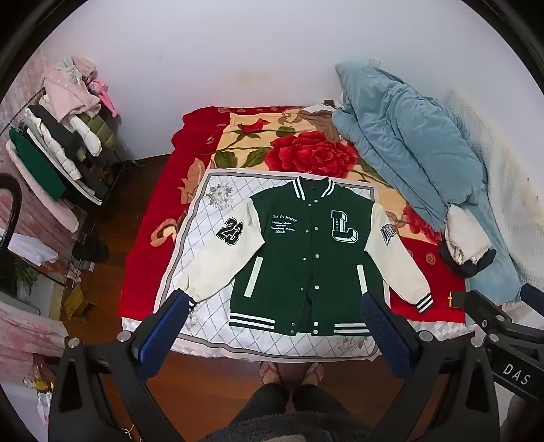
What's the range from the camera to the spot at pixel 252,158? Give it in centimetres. Approx. 97.4cm
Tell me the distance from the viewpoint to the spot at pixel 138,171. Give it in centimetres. Approx. 165.9cm
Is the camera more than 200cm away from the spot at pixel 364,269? No
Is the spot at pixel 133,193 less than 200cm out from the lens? Yes
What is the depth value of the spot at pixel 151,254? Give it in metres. Approx. 0.742m
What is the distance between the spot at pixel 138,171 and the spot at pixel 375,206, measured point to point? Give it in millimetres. Approx. 1991mm
